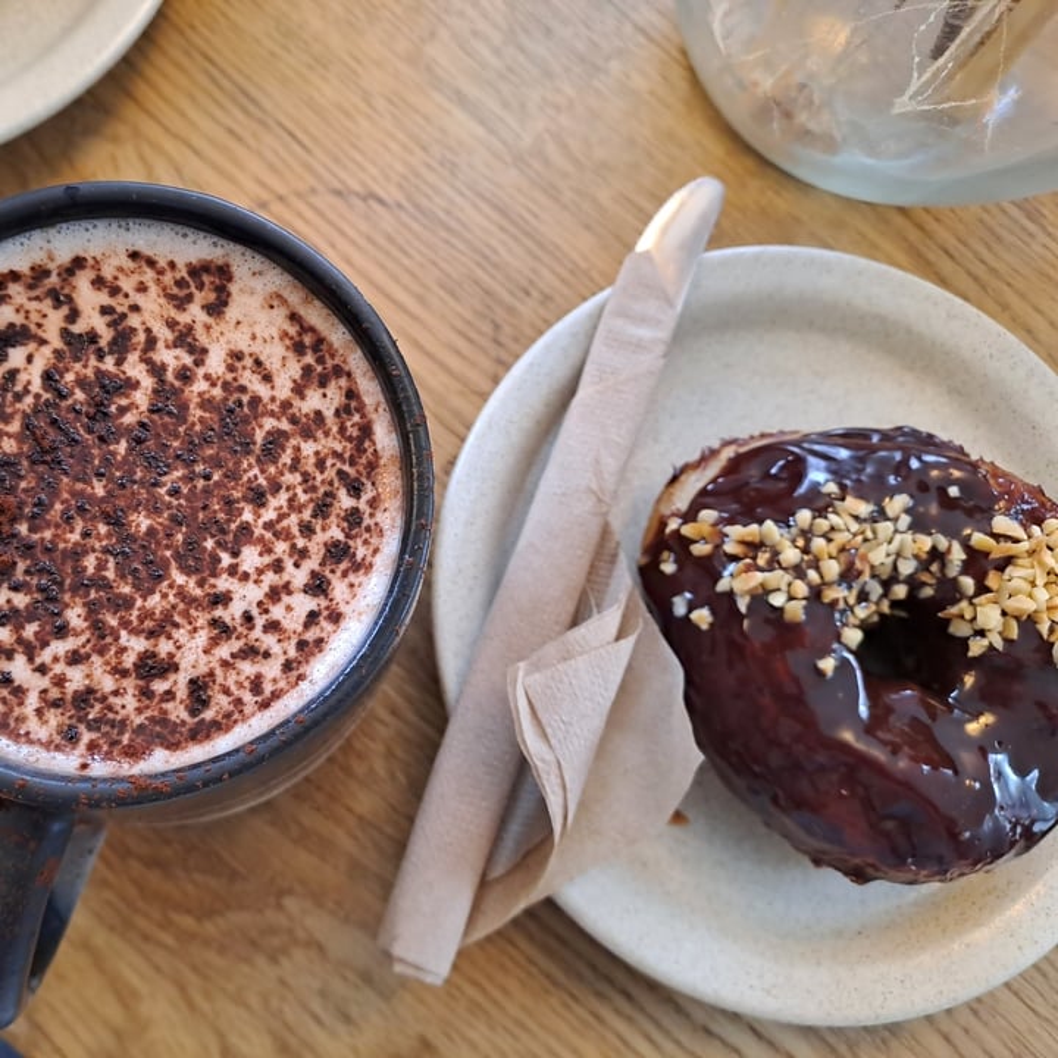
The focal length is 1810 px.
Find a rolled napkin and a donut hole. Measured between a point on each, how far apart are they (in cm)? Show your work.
Rolled napkin: pixel (562, 660), depth ≈ 42.2 cm
Donut hole: pixel (908, 653), depth ≈ 46.1 cm
Gap in the image plane ≈ 8.9 cm
Depth gap = 46.1 - 42.2 = 3.9 cm
Total distance = sqrt(gap in the image plane^2 + depth gap^2) = sqrt(8.9^2 + 3.9^2) = 9.7 cm
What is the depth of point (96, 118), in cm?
46.8
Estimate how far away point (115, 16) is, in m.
0.45
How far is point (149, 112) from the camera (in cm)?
46.9
